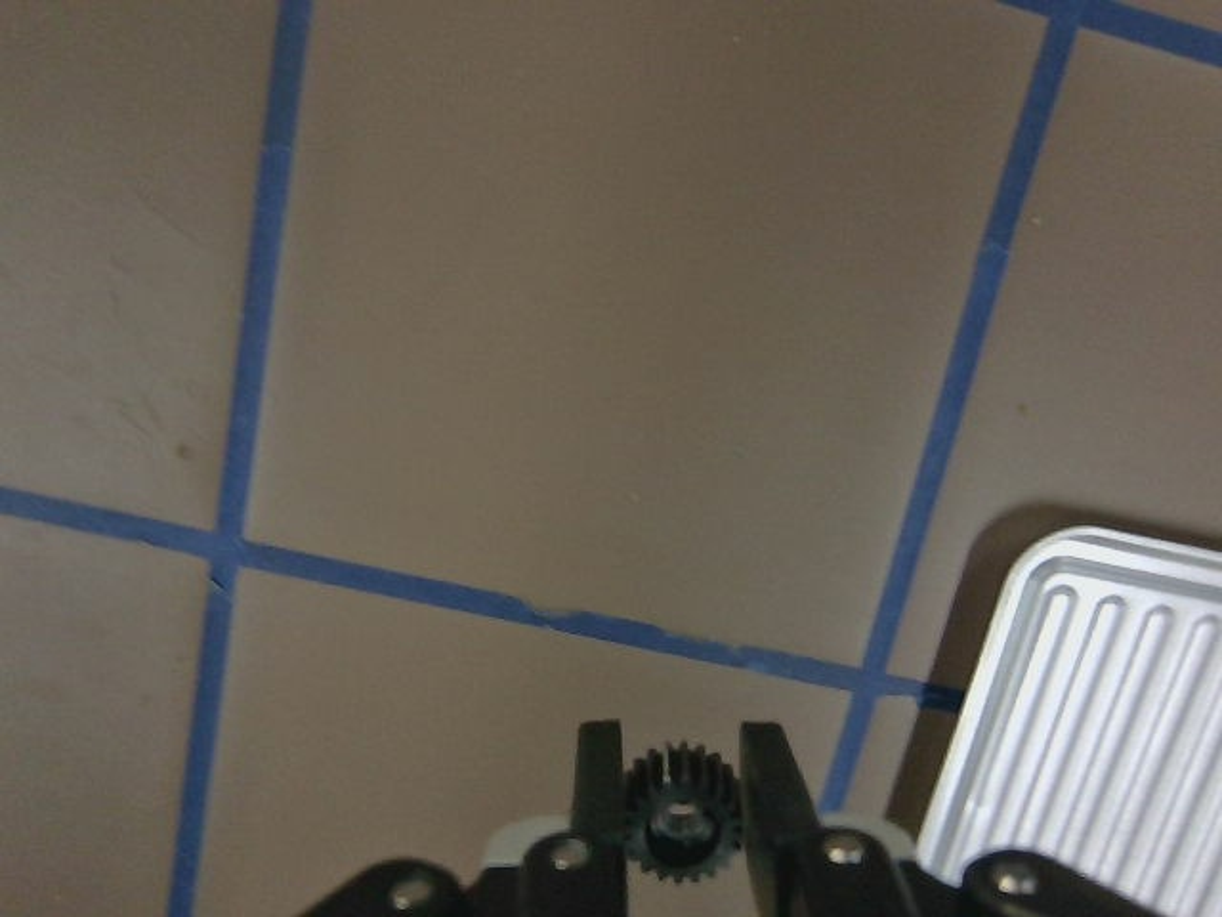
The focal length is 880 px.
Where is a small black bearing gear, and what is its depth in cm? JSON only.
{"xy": [684, 816], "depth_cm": 15.1}
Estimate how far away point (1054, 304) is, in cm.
30.2
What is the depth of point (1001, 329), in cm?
30.3
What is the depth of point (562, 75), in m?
0.279
